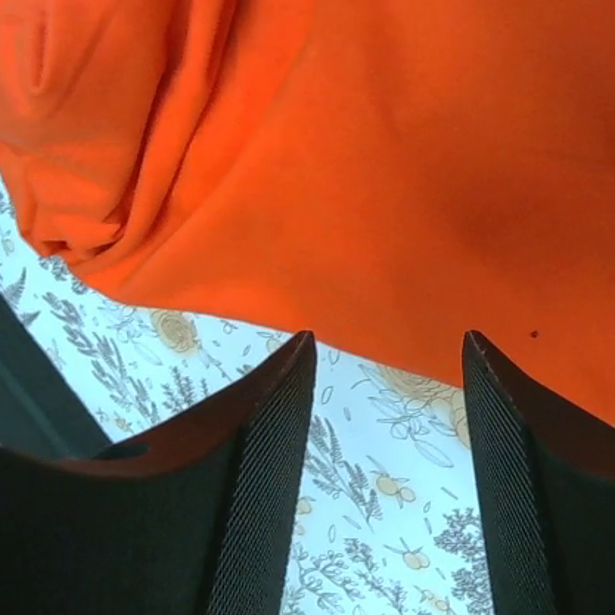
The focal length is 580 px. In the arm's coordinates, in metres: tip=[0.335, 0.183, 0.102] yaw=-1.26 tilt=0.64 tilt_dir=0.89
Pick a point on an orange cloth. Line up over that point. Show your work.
Orange cloth: pixel (390, 129)
Spot straight below the gripper: (462, 260)
Gap right in the image ≈ -0.024 m
Gap up in the image ≈ 0.046 m
Image right, in the arm's axes = (cos(yaw), sin(yaw)) = (cos(-1.26), sin(-1.26)) = (0.306, -0.952)
Image up, in the arm's axes = (-sin(yaw), cos(yaw)) = (0.952, 0.306)
Move = gap right · image right + gap up · image up = -0.024 · (0.306, -0.952) + 0.046 · (0.952, 0.306) = (0.036, 0.037) m
New position = tip + move = (0.335, 0.183) + (0.036, 0.037) = (0.371, 0.220) m
Length of the move = √(0.036² + 0.037²) = 0.052 m
Already lined up (within 0.02 m)? 0.052 ≥ 0.02, so no
